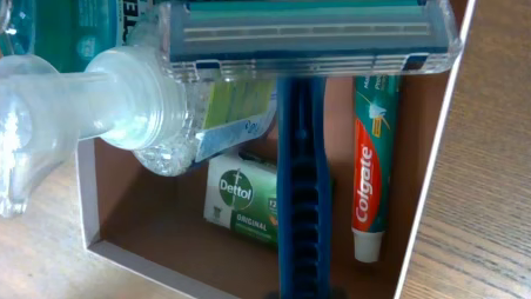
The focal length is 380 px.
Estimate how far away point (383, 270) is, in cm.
26.3
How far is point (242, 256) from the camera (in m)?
0.257
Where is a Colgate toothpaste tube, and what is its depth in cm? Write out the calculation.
Pixel: (377, 88)
Endpoints: (354, 168), (390, 169)
Size in pixels = √((390 − 354)² + (169 − 168)²) = 36 px
True size ≈ 2.1 cm
Distance from the camera = focal length × true size / size in pixels = 380 × 2.1 / 36 = 22.2 cm
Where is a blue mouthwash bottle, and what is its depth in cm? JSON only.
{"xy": [58, 7], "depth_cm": 15.2}
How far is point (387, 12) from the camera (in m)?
0.068
